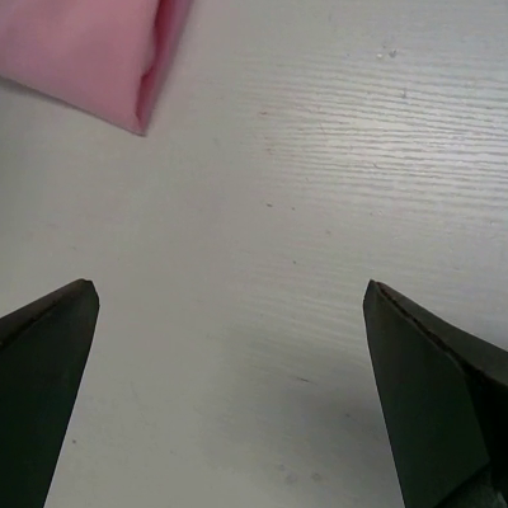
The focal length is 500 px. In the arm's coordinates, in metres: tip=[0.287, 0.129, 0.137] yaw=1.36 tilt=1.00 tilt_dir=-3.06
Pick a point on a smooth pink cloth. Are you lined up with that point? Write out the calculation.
Smooth pink cloth: pixel (70, 12)
Where the gripper would land if lowered straight down: (338, 281)
Gap right in the image ≈ -0.145 m
Gap up in the image ≈ 0.156 m
Image right, in the arm's axes = (cos(yaw), sin(yaw)) = (cos(1.36), sin(1.36)) = (0.209, 0.978)
Image up, in the arm's axes = (-sin(yaw), cos(yaw)) = (-0.978, 0.209)
Move = gap right × image right + gap up × image up = -0.145 × (0.209, 0.978) + 0.156 × (-0.978, 0.209) = (-0.183, -0.109) m
Goal = tip + move = (0.287, 0.129) + (-0.183, -0.109) = (0.104, 0.020) m
Length of the move = √((-0.183)² + (-0.109)²) = 0.213 m
Lined up (within 0.02 m)? 0.213 ≥ 0.02, so no
